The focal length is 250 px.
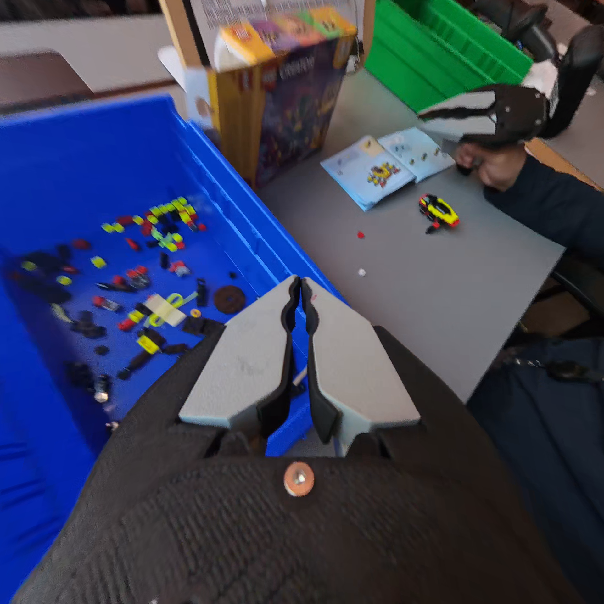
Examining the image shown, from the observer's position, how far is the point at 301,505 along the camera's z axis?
0.152 ft

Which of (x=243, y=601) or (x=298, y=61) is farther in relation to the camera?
(x=298, y=61)

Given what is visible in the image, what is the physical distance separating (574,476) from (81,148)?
0.544m

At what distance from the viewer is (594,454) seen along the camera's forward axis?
0.811ft

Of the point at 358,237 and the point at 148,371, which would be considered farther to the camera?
the point at 358,237

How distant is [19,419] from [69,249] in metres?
0.162

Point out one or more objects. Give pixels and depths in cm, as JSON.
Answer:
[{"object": "blue bin", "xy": [248, 209], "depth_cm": 21.0}]

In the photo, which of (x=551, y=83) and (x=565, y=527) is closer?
(x=565, y=527)

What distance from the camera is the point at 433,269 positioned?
354mm

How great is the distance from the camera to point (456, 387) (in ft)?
0.948

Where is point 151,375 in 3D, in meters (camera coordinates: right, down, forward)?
(-0.132, 0.064, 0.222)

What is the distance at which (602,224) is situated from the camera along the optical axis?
40.2 cm

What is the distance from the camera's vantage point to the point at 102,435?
19.8cm

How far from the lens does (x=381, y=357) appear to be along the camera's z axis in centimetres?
8.2

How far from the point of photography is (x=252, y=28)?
0.223 metres

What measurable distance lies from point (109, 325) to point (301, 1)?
0.433m

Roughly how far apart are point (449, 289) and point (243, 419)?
0.357 meters

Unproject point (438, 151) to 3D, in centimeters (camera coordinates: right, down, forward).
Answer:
(25.4, -28.1, 47.3)
